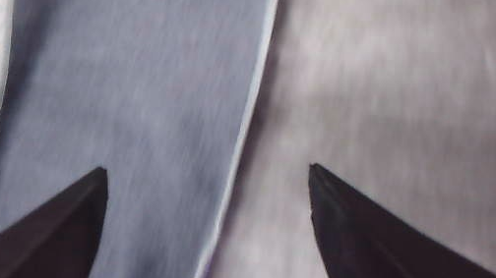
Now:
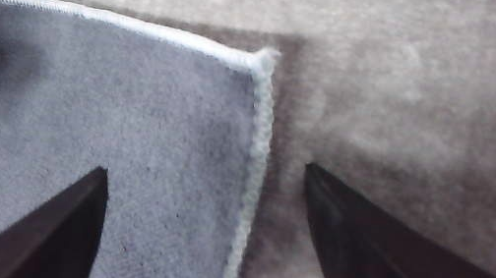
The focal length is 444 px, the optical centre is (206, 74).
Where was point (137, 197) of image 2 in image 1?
[181, 65]
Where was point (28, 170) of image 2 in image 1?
[84, 83]
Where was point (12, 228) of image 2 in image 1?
on the gripper
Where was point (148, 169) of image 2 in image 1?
[188, 44]
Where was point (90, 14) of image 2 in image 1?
out of view
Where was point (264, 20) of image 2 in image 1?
out of view
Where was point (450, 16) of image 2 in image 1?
out of view
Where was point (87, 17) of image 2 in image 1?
out of view
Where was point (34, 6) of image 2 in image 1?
out of view
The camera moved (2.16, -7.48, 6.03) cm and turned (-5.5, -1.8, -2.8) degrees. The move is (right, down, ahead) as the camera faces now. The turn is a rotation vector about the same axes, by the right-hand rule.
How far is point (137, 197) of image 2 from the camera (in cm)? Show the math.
Same point in image 1: (181, 65)
Lens distortion: small
Without the rotation = (181, 65) rotated by (5.5, 1.8, 2.8) degrees = (196, 21)
Disparity in y = 21 - 197 = -176 px
Pixels from centre = 21 - 74 = -53 px
Depth = (focal length · move down - pixels from centre · move ahead) / disparity = (444 · (-7.48) - (-53) · 6.03) / (-176) = (-3321.12 - (-319.59)) / (-176) = -3001.53 / (-176) = 17.1 cm
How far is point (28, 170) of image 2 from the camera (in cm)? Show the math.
Same point in image 1: (84, 83)
Lens distortion: small
Without the rotation = (84, 83) rotated by (5.5, 1.8, 2.8) degrees = (99, 35)
Disparity in y = 35 - 170 = -135 px
Pixels from centre = 35 - 74 = -39 px
Depth = (focal length · move down - pixels from centre · move ahead) / disparity = (444 · (-7.48) - (-39) · 6.03) / (-135) = (-3321.12 - (-235.17)) / (-135) = -3085.95 / (-135) = 22.9 cm
